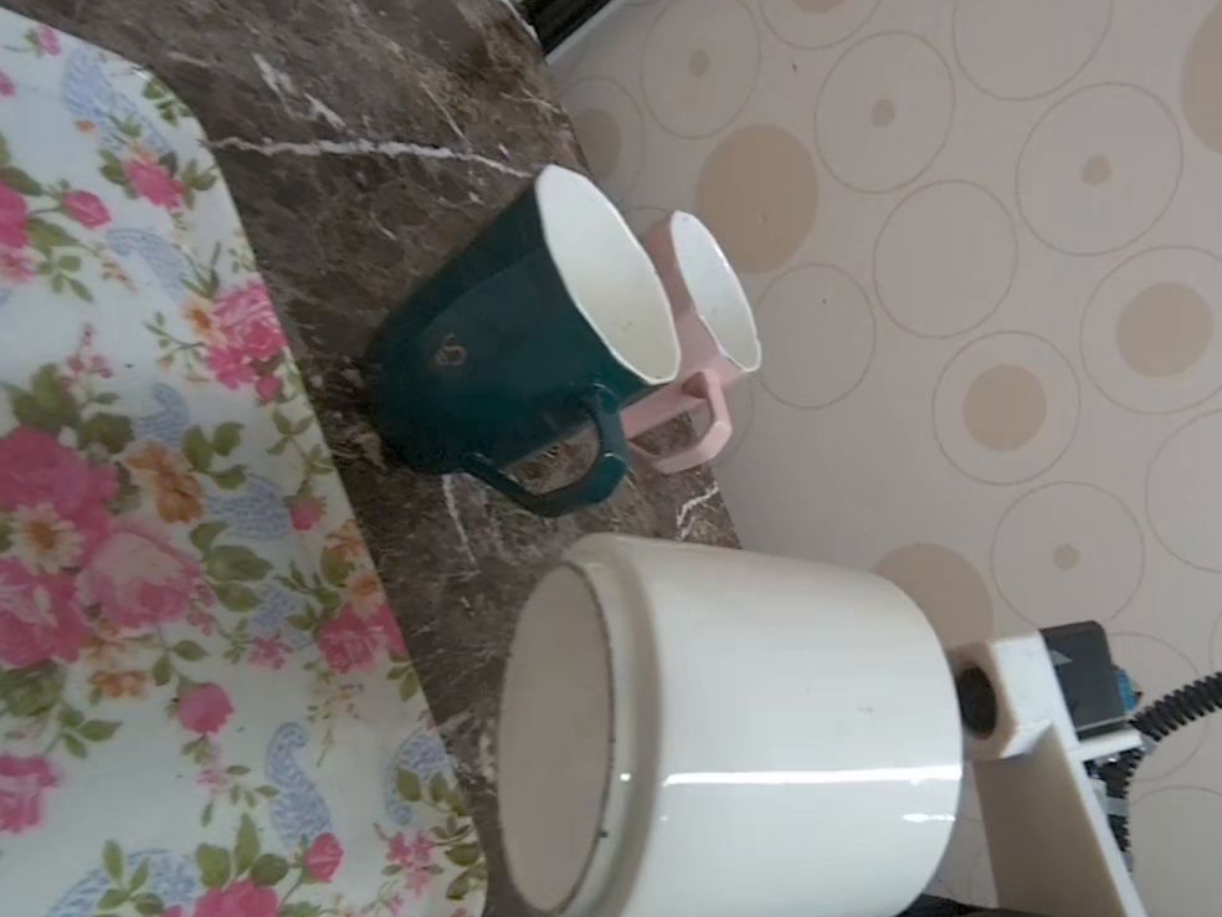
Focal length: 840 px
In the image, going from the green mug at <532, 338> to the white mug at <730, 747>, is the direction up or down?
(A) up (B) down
(B) down
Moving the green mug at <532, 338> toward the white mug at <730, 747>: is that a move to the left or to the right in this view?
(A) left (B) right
(B) right
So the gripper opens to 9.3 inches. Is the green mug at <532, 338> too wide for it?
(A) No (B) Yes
(A) No
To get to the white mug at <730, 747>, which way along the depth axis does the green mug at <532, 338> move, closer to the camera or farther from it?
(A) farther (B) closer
(B) closer
